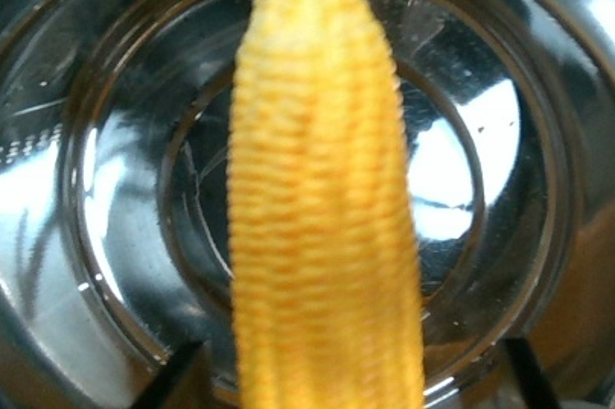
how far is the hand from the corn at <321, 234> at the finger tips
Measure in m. 0.045 m.
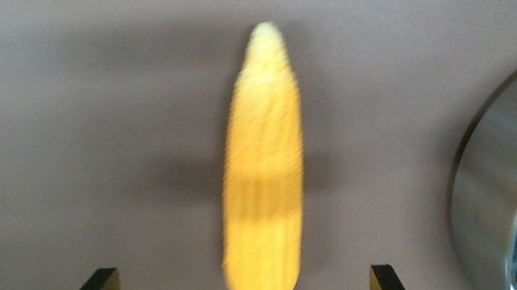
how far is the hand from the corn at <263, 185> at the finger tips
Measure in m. 0.086 m.
